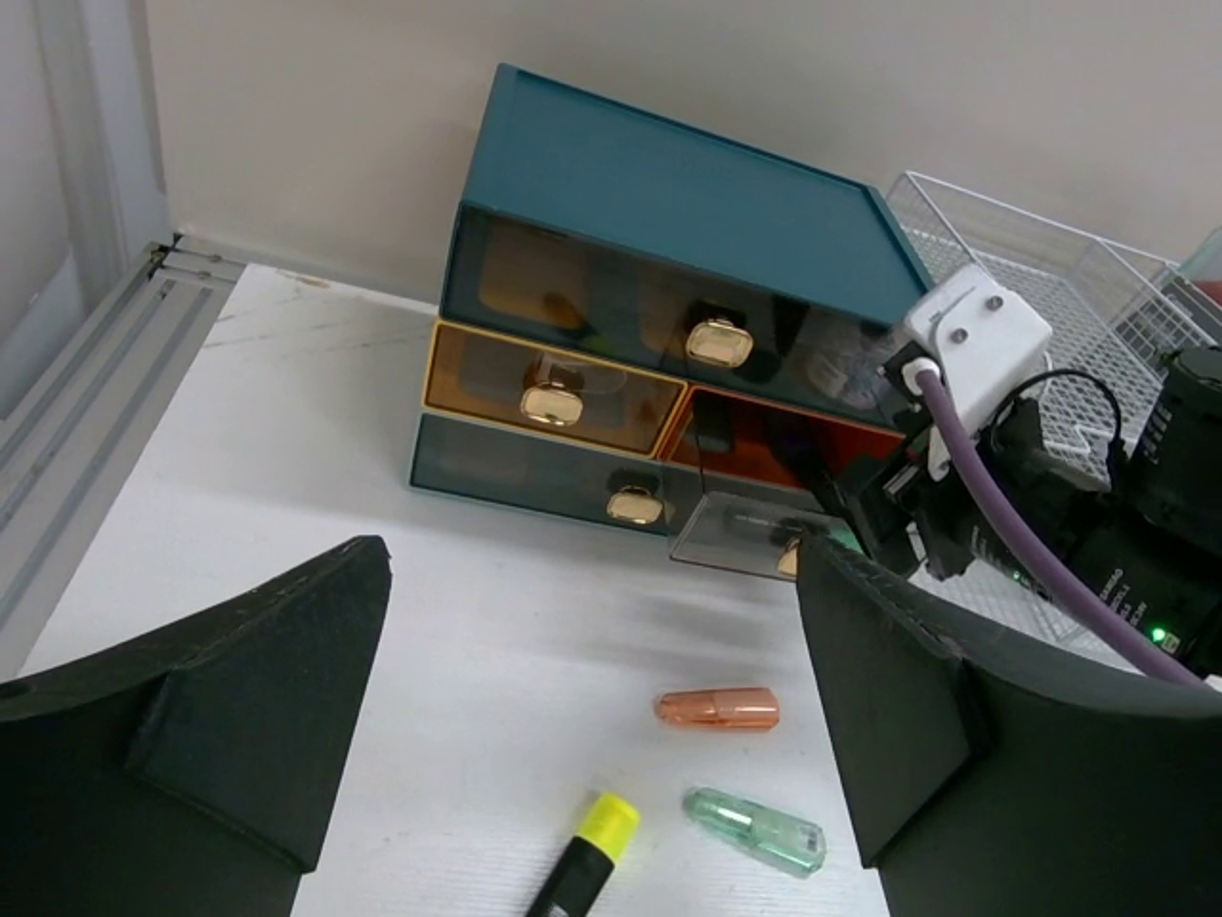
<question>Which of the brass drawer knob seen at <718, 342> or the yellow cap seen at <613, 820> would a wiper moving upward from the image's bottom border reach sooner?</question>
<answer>The yellow cap</answer>
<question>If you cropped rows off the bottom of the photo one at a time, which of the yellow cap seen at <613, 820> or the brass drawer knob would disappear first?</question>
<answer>The yellow cap</answer>
